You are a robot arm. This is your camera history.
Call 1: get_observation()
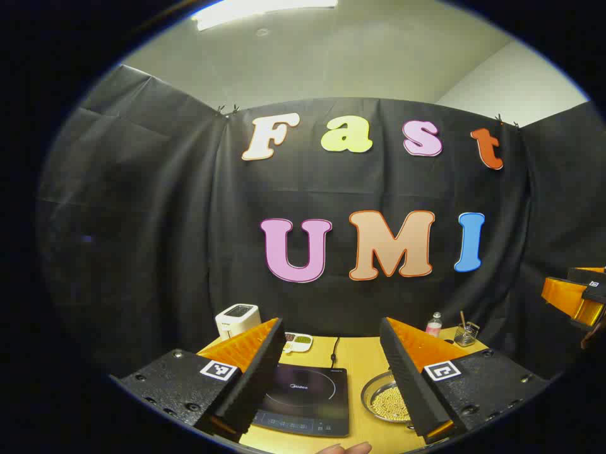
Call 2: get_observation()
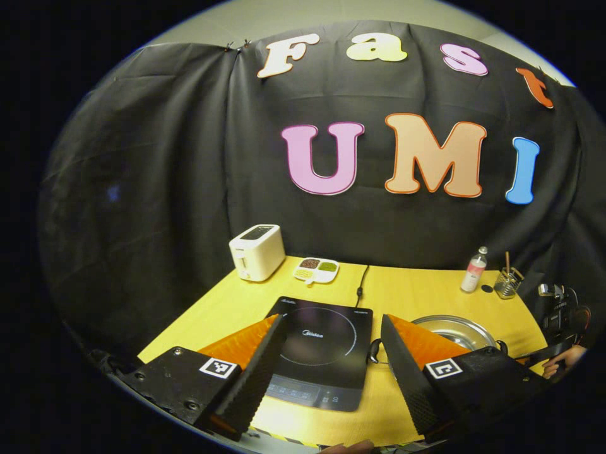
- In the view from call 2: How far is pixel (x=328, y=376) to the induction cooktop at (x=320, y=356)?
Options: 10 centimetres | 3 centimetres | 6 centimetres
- 6 centimetres
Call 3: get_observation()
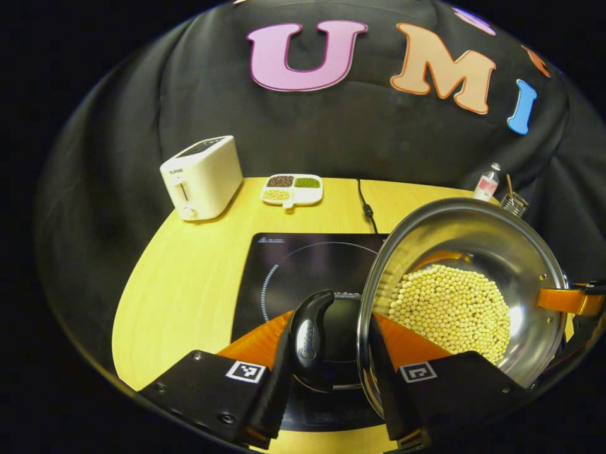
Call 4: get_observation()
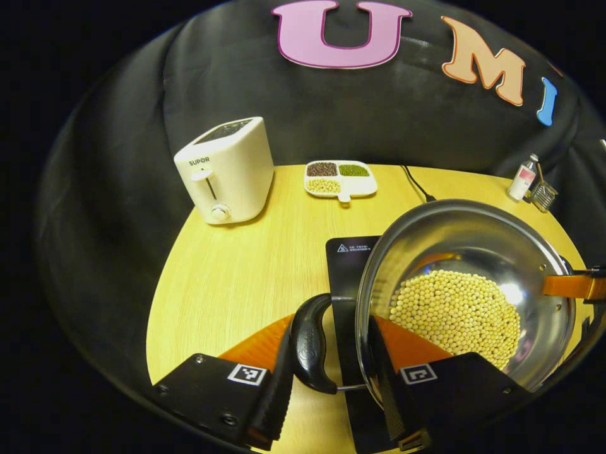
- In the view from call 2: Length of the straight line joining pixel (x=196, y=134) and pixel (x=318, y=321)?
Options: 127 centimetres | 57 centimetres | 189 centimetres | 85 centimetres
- 85 centimetres
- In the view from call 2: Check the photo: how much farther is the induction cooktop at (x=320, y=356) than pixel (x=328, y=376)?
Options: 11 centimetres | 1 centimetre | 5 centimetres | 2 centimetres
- 5 centimetres
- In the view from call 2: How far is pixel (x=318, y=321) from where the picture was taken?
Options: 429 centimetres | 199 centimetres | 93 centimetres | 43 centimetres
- 43 centimetres
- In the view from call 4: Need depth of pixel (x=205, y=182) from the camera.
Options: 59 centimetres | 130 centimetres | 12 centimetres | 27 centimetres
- 27 centimetres
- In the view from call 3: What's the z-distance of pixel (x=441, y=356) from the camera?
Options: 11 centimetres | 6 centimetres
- 6 centimetres
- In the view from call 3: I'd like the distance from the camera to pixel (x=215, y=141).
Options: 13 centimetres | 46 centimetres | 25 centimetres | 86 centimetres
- 46 centimetres
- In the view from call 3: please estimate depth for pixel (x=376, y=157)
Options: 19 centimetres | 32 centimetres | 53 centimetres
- 53 centimetres
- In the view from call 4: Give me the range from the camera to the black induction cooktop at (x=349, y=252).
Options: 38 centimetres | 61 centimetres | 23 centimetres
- 23 centimetres
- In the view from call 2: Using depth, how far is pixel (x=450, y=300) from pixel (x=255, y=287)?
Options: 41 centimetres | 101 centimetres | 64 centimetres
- 64 centimetres
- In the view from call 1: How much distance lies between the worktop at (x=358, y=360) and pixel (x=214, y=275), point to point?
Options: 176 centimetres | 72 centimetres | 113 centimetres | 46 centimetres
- 72 centimetres
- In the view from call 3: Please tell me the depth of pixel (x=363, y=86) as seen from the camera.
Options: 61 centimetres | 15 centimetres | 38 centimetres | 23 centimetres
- 38 centimetres
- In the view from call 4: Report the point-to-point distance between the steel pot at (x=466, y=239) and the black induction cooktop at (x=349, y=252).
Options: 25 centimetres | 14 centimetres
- 14 centimetres
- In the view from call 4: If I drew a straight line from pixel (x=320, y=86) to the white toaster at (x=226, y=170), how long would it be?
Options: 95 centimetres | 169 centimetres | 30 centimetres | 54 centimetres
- 30 centimetres
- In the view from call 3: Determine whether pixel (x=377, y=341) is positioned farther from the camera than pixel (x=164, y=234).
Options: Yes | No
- No
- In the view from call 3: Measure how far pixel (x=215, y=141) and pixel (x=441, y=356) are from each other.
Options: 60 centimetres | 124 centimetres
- 60 centimetres
